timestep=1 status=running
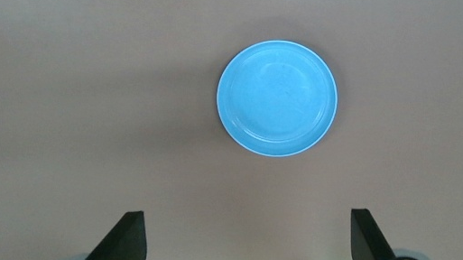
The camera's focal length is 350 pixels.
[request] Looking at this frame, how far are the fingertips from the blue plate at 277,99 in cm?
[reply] approx. 43.3 centimeters
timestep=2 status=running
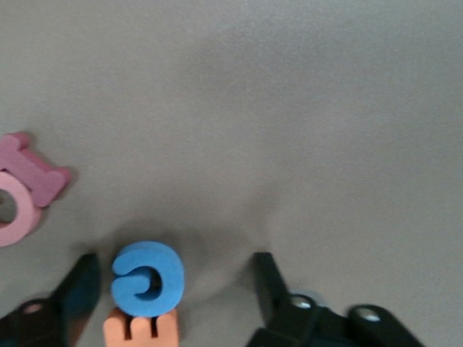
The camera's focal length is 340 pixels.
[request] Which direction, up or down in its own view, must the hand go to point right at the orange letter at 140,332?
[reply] down
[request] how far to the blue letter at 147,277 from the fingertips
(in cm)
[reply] approx. 2.7 centimeters
